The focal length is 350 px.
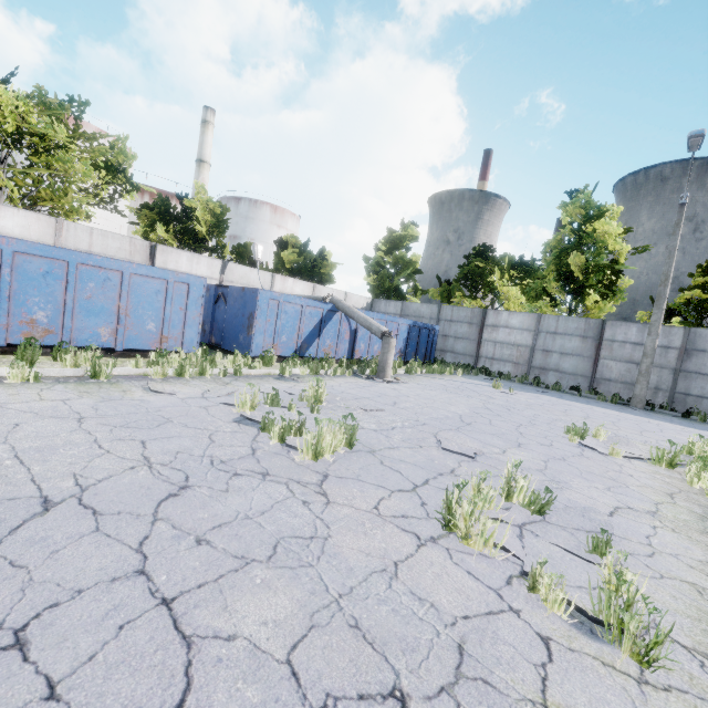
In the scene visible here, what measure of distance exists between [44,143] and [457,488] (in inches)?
785

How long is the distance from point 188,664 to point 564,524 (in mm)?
3489

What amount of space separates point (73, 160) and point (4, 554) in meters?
19.0

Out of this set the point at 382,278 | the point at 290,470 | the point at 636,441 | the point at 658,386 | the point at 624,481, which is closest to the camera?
the point at 290,470

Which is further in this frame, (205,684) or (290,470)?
(290,470)

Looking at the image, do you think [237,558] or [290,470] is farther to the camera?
[290,470]

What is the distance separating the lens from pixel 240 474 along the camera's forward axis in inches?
143

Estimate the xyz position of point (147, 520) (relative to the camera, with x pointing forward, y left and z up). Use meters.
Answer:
(2.66, 1.55, -1.25)

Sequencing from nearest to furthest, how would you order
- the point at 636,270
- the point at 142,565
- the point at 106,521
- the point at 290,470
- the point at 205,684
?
the point at 205,684 → the point at 142,565 → the point at 106,521 → the point at 290,470 → the point at 636,270

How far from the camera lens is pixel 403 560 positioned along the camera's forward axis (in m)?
2.67

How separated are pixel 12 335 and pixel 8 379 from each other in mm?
2332

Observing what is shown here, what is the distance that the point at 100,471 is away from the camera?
325 centimetres

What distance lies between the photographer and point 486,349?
67.6 ft

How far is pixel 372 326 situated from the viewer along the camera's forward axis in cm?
1207

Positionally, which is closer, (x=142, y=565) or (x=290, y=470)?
(x=142, y=565)

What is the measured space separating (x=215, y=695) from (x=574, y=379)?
782 inches

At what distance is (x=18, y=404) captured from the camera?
4582 mm

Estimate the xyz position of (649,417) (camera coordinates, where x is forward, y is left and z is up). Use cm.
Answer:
(1284, -1073, -231)

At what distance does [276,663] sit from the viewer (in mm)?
1735

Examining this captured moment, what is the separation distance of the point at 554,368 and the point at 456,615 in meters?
18.8

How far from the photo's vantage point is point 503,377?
1880cm

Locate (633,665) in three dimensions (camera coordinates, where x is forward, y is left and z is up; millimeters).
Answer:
(2049, -1617, -1802)

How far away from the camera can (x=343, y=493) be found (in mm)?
3553
